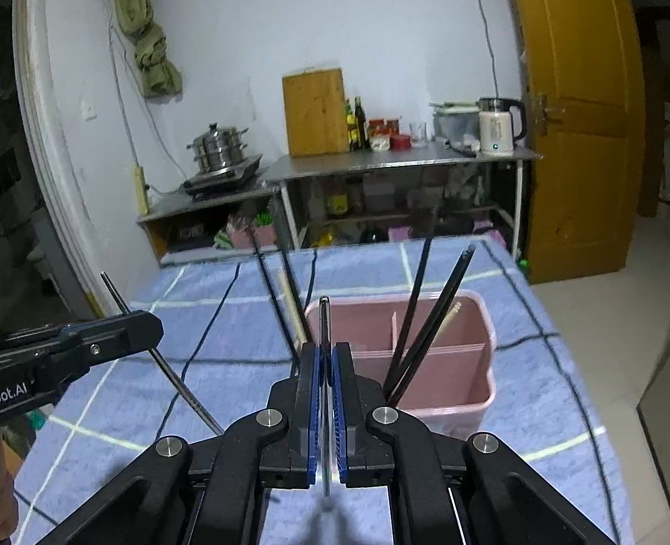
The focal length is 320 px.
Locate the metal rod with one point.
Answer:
(176, 378)

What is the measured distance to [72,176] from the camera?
3.101ft

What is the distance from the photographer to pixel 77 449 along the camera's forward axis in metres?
0.288

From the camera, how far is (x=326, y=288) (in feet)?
1.789

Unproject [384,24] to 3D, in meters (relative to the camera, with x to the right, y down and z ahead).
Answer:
(0.259, -1.224, 1.244)

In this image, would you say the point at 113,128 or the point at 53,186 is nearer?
the point at 53,186

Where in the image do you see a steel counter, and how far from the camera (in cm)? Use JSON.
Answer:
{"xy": [403, 162], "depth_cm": 119.6}

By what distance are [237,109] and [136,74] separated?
630mm

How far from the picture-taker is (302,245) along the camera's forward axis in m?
1.508

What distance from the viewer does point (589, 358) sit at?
1.022 m

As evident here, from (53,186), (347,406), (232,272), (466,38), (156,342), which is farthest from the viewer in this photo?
(466,38)

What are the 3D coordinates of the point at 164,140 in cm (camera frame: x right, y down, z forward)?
(-95.1, -74.4, 152.8)

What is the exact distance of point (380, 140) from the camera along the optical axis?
1.435 meters

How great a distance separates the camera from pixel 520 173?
1.146 meters

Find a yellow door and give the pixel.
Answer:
[576, 104]

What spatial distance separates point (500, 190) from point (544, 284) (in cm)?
55.7

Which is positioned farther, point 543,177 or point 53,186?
point 543,177

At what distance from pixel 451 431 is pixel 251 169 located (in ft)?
4.705

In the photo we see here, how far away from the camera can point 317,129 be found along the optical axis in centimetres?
149.8

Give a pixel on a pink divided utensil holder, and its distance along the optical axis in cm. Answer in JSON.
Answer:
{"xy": [476, 367], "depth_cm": 23.6}

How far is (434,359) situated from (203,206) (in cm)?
128.5
